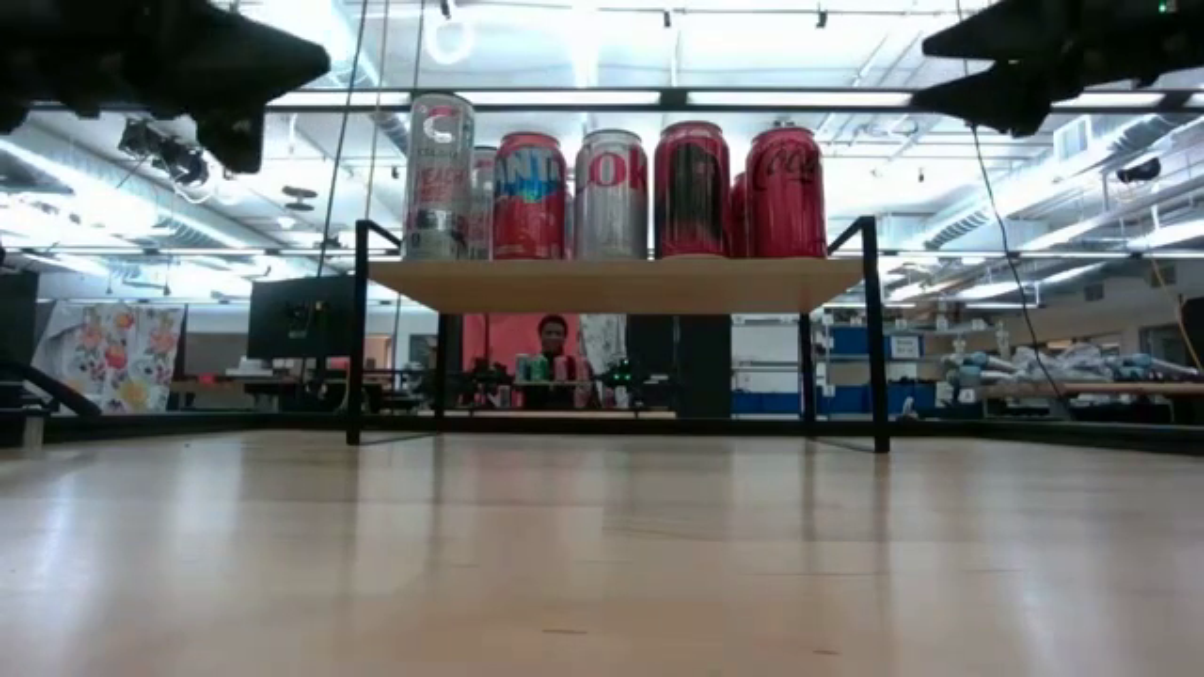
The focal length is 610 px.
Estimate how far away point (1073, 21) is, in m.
0.356
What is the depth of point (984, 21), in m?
0.402
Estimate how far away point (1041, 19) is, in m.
0.382
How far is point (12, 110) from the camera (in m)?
0.394
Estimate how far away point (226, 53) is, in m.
0.333
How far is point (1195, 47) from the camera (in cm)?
39.0
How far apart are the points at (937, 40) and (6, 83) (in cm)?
56.2
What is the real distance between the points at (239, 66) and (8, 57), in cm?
11.4
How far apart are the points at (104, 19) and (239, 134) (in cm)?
15.4
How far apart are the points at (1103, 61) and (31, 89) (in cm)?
64.9
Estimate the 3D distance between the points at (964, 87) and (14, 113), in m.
0.676
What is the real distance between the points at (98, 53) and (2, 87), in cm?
6.2
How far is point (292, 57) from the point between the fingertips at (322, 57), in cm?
1.8
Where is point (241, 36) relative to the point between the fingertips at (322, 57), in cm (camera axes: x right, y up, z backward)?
-3.6, 0.2, 2.0
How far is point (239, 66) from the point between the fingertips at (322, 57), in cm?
4.5
